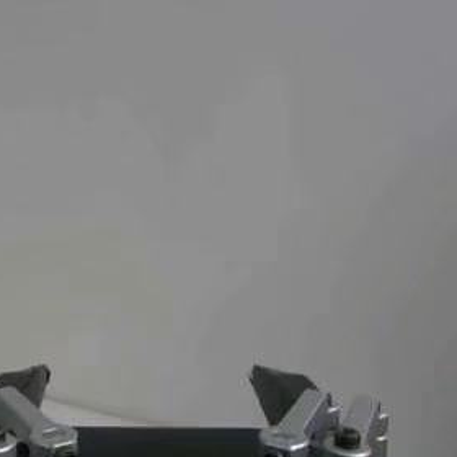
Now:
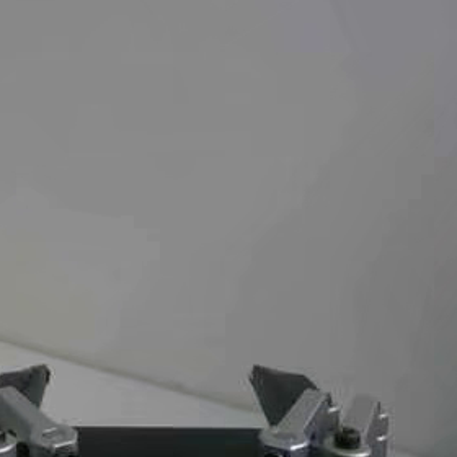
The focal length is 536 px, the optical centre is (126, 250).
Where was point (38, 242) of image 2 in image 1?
[55, 302]
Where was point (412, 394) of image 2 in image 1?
[410, 426]
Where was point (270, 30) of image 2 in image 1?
[253, 102]
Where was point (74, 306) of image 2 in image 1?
[91, 358]
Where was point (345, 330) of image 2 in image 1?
[342, 370]
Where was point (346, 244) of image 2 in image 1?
[338, 291]
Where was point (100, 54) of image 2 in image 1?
[102, 130]
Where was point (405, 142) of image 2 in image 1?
[384, 197]
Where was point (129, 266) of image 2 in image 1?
[140, 320]
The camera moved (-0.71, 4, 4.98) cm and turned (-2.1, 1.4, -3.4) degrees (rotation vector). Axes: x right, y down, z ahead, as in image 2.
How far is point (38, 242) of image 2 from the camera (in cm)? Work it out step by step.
Same point in image 1: (55, 302)
Lens distortion: small
Corrected for the turn = (55, 302) rotated by (2.1, -1.4, 3.4) degrees = (39, 278)
Disparity in y = 278 - 242 = 36 px
Pixels from centre = 278 - 250 = 28 px
Depth = (focal length * move down - pixels from centre * move ahead) / disparity = (536 * 4 - 28 * 4.98) / 36 = (2144 - 139.44) / 36 = 2004.56 / 36 = 55.7 cm
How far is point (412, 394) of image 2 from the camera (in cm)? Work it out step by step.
Same point in image 1: (410, 426)
Lens distortion: small
Corrected for the turn = (410, 426) rotated by (2.1, -1.4, 3.4) degrees = (380, 418)
Disparity in x = 380 - 412 = -32 px
Pixels from centre = 380 - 126 = 254 px
Depth = (focal length * move right - pixels from centre * move ahead) / disparity = (536 * (-0.71) - 254 * 4.98) / (-32) = (-380.56 - 1264.92) / (-32) = -1645.48 / (-32) = 51.4 cm
